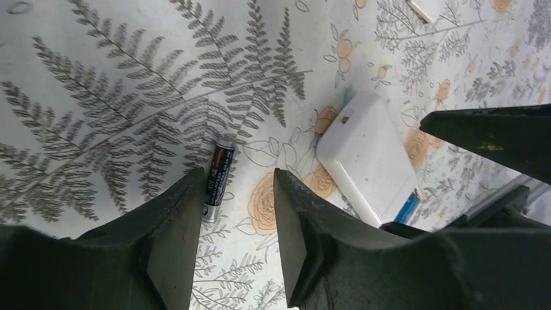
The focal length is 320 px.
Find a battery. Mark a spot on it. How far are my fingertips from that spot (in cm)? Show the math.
Where the fingertips would meet: at (237, 177), depth ≈ 14.9 cm
Battery: at (217, 180), depth ≈ 15.5 cm
Ahead = object depth - fingertip depth = 15.5 - 14.9 = 0.6 cm
Right of the fingertips ≈ -0.9 cm
Down from the fingertips ≈ 0.2 cm
Distance = √(ahead² + right² + down²) = √(0.6² + (-0.9)² + 0.2²) = 1.1 cm
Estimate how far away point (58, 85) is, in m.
0.112
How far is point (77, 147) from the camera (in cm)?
12.1
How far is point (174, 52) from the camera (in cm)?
13.2
